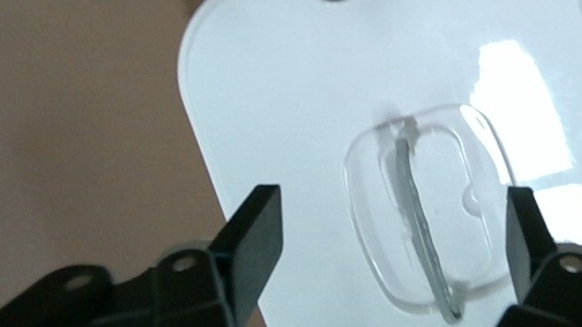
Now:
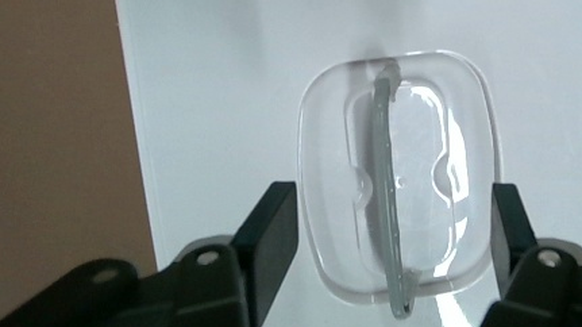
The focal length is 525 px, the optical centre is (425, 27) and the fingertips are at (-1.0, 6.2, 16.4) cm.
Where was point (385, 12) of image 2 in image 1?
[395, 81]
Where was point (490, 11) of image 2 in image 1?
[482, 62]
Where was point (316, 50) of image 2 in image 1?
[346, 121]
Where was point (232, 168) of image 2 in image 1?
[300, 224]
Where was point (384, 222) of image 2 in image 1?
[422, 249]
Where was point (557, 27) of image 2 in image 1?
[541, 64]
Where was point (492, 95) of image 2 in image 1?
[498, 130]
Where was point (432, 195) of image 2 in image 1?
[465, 218]
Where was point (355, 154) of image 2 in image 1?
[395, 197]
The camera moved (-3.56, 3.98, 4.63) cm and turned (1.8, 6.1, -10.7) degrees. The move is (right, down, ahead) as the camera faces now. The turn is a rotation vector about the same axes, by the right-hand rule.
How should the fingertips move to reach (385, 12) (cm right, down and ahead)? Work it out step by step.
Match in image 1: (395, 81)
Lens distortion: small
Corrected for the turn = (395, 81) rotated by (-1.8, -6.1, 10.7) degrees = (327, 87)
Shift in y = 87 - 12 = 75 px
Pixels from centre = 87 - 27 = 60 px
Depth = (focal length · move down - pixels from centre · move ahead) / shift = (525 · 3.98 - 60 · 4.63) / 75 = (2089.5 - 277.8) / 75 = 1811.7 / 75 = 24.2 cm
Right of the camera = (x - centre x) · depth / focal length = (385 - 425) · 24.2 / 525 = -1.8 cm
Down from the camera = (y - centre y) · depth / focal length = (12 - 27) · 24.2 / 525 = -0.7 cm
From the fingertips = (right, down, depth) - fingertips = (-1.8, -0.7, 24.2) - (-1.0, 6.2, 16.4) = (-0.8, -6.9, 7.8) cm
If I closed now, would that point be between the fingertips? no
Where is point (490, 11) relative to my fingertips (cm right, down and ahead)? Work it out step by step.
Match in image 1: (482, 62)
Lens distortion: small
Corrected for the turn = (482, 62) rotated by (-1.8, -6.1, 10.7) degrees = (417, 83)
Shift in x = 417 - 490 = -73 px
Pixels from centre = 417 - 425 = -8 px
Depth = (focal length · move right - pixels from centre · move ahead) / shift = (525 · (-3.56) - (-8) · 4.63) / (-73) = (-1869 - (-37.04)) / (-73) = -1831.96 / (-73) = 25.1 cm
Right of the camera = (x - centre x) · depth / focal length = (490 - 425) · 25.1 / 525 = 3.1 cm
Down from the camera = (y - centre y) · depth / focal length = (11 - 27) · 25.1 / 525 = -0.8 cm
From the fingertips = (right, down, depth) - fingertips = (3.1, -0.8, 25.1) - (-1.0, 6.2, 16.4) = (4.1, -7.0, 8.7) cm
If I closed now, would that point be between the fingertips? no
